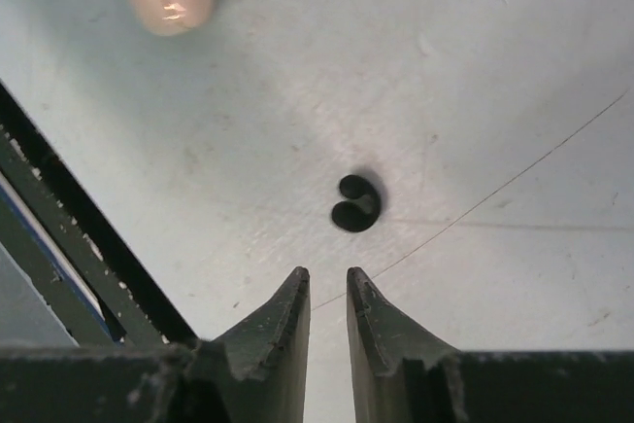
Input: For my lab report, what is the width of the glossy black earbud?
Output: about 1.8 cm
